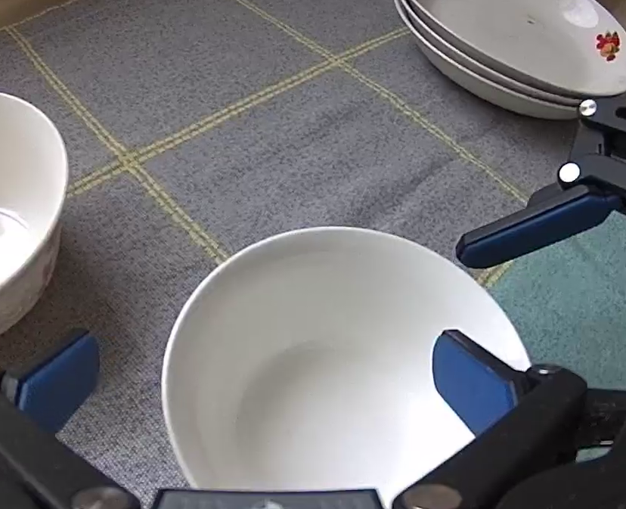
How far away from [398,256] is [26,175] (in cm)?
14.9

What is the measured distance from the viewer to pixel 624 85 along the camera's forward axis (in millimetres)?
322

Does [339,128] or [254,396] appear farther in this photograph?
[339,128]

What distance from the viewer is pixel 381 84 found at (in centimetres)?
32.9

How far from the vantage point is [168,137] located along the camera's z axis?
0.903 feet

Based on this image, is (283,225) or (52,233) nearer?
(52,233)

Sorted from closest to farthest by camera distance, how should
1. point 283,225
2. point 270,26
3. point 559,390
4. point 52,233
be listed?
point 559,390
point 52,233
point 283,225
point 270,26

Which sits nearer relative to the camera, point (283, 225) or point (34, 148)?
point (34, 148)

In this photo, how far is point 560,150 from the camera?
321 millimetres

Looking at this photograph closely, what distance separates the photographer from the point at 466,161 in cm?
30.0

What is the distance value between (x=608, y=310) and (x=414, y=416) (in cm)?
12.9

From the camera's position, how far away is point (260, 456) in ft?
0.597

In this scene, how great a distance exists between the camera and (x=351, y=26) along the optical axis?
0.365 meters

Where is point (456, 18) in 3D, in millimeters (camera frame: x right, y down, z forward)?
(106, -168, 374)

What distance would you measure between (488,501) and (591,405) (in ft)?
0.137

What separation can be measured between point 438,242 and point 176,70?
177mm

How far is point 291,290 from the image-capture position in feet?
0.620

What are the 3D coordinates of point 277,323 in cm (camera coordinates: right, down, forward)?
(-1.2, 2.3, 19.0)

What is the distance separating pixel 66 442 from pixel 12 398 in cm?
9.1

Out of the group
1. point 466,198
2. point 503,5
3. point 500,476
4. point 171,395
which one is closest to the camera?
point 500,476

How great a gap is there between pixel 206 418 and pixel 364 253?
0.243 ft

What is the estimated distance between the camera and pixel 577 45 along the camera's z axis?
1.202ft

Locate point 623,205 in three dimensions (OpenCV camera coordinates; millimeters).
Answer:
(100, -14, 162)
